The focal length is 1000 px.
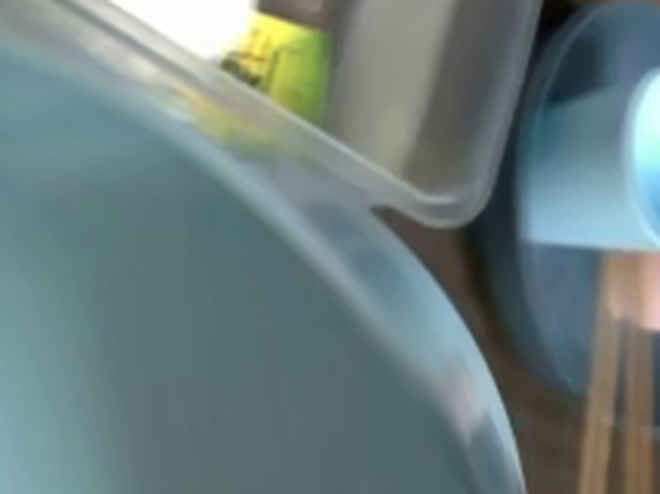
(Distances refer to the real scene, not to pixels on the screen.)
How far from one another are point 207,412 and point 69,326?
22 mm

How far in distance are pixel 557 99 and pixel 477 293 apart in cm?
9.5

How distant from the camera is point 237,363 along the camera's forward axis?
13.5 centimetres

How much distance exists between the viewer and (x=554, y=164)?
0.40m

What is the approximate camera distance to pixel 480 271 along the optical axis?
0.43 m

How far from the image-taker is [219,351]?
136 millimetres

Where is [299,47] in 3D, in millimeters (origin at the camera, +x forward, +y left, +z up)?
(362, 9, 71)

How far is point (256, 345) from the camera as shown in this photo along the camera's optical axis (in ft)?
0.44

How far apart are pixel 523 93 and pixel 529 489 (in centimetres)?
18.2

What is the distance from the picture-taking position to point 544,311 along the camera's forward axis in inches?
18.08

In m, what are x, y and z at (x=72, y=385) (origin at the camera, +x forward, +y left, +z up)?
(0.144, 0.034, -0.019)

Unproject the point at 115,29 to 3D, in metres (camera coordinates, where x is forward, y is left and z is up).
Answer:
(0.233, 0.046, 0.048)

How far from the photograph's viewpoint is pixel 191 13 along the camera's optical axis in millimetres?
309

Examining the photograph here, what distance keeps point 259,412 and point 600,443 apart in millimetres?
385

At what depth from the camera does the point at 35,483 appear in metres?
0.15

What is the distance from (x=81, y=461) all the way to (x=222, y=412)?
0.02 m

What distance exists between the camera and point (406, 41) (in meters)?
0.35
